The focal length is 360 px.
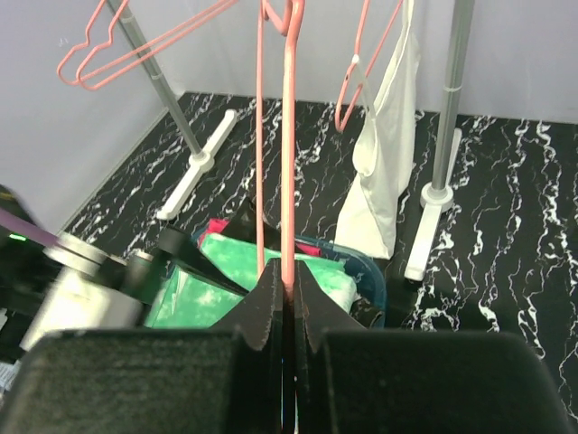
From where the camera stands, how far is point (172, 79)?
3.643ft

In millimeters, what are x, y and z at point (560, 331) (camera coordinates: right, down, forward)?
(389, 160, 508)

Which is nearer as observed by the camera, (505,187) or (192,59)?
(505,187)

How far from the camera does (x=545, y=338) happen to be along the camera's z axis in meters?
0.51

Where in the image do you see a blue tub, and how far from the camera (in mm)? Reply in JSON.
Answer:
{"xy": [361, 258], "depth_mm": 552}

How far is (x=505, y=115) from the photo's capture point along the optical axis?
2.542ft

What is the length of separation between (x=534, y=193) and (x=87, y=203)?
1.01 meters

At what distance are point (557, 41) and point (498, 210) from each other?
0.32 m

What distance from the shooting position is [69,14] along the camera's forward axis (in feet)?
2.76

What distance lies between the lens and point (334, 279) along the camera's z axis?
1.603 feet

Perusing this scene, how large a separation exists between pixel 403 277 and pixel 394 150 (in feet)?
0.71

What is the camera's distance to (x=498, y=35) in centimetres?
65.3

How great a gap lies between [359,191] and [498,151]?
299 millimetres

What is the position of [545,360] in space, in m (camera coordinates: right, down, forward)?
(0.355, 0.196, 0.491)

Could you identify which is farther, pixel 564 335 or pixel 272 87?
pixel 272 87

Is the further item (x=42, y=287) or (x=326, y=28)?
(x=326, y=28)

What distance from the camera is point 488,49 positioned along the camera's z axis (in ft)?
2.23

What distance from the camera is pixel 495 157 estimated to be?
717mm

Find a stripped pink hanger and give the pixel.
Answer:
[287, 136]
